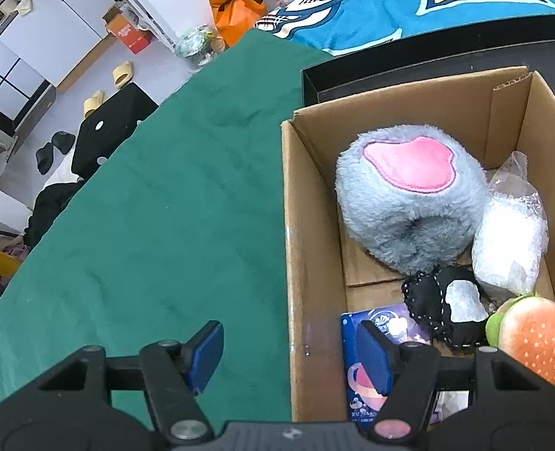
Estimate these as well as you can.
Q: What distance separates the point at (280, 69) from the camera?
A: About 0.375 metres.
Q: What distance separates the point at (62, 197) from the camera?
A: About 1.020 metres.
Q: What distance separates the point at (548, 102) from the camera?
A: About 0.132 metres.
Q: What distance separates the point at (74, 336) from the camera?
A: About 0.354 metres.
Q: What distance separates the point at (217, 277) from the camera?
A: About 0.298 metres.
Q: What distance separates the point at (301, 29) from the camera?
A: About 0.387 metres.
